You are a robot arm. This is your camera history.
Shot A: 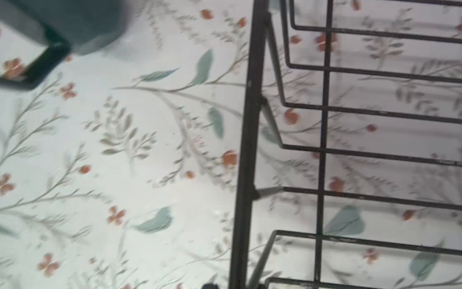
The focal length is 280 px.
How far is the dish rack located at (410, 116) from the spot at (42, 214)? That's roughly 270 millimetres.
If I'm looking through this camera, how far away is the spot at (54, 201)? Maybe 197 millimetres.
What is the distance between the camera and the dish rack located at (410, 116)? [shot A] Somewhere near 197 millimetres.
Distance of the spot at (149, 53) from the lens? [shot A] About 208 millimetres from the camera.
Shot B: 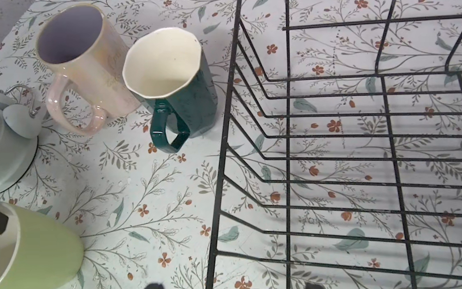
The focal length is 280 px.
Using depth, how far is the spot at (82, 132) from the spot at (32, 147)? About 104 millimetres, straight-line.
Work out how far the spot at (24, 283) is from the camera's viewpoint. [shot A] 191 millimetres.
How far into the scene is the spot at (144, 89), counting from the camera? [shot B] I'd say 285 millimetres.
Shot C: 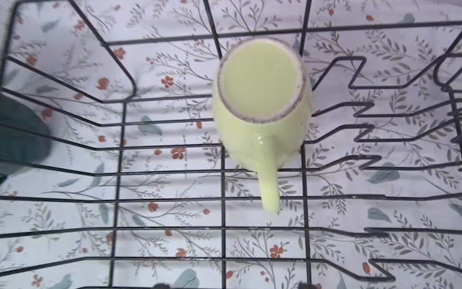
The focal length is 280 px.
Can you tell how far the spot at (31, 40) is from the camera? Looks like 364 millimetres.
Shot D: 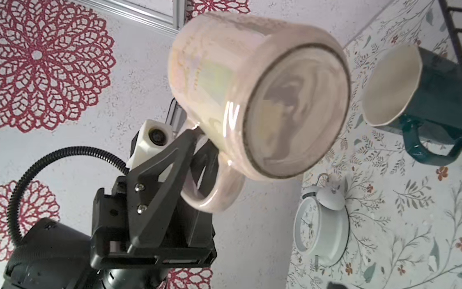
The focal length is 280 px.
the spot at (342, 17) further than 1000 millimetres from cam nope
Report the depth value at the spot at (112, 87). Roughly 741 millimetres.
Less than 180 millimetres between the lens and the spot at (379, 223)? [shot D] nope
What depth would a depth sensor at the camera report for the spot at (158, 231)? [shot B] I'd say 328 millimetres.
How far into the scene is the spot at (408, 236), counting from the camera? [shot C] 263 millimetres.
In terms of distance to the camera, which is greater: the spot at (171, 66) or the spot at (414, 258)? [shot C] The spot at (171, 66), I'd say.
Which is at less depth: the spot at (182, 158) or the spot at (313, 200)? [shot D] It looks like the spot at (182, 158) is nearer.
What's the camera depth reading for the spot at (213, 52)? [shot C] It's roughly 330 millimetres from the lens.
